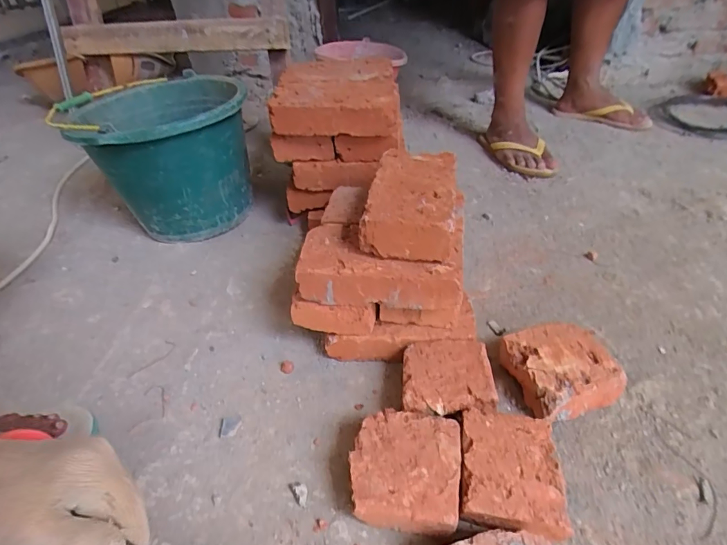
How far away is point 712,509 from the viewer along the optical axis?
41.0cm

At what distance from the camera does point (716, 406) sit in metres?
0.484

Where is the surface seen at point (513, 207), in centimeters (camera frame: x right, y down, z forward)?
(27.9, -12.0, 80.0)

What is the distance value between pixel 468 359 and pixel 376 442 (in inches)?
5.71

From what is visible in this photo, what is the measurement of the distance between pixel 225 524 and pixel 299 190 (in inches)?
19.33

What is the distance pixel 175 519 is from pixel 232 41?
88.9cm

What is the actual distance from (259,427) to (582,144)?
0.883m

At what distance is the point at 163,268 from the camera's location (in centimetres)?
73.2

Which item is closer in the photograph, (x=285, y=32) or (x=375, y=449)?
(x=375, y=449)

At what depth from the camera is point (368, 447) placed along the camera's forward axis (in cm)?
42.6

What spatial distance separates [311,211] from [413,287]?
1.116 feet

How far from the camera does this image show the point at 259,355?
58.6 centimetres

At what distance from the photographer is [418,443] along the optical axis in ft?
1.395

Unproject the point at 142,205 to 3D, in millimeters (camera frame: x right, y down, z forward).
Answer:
(-369, -113, 719)

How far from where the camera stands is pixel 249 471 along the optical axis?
468 millimetres

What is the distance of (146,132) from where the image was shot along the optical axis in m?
0.617

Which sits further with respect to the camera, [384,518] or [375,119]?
[375,119]

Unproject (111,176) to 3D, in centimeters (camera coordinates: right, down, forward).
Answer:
(-40.6, -15.5, 69.1)

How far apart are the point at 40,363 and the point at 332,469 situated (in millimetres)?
437

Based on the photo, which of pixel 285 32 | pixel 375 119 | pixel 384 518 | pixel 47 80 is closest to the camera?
pixel 384 518

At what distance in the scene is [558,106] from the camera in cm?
104.0

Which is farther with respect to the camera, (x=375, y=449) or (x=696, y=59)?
(x=696, y=59)

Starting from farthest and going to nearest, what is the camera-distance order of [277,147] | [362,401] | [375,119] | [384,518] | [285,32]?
[285,32], [277,147], [375,119], [362,401], [384,518]
